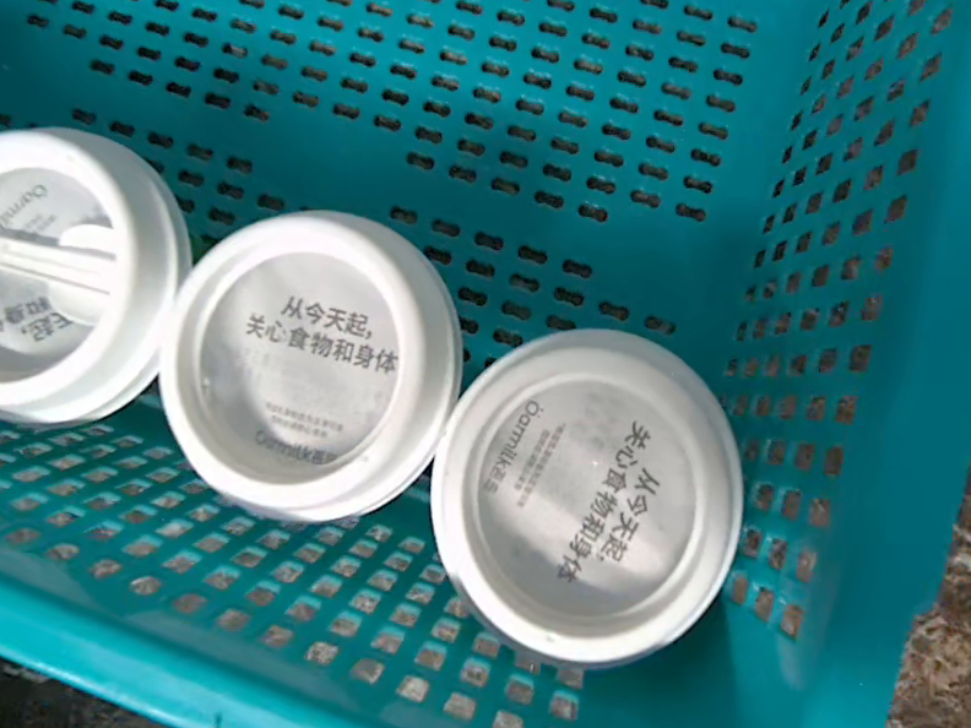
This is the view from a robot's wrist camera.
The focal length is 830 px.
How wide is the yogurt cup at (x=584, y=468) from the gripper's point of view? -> Approximately 6.8 centimeters
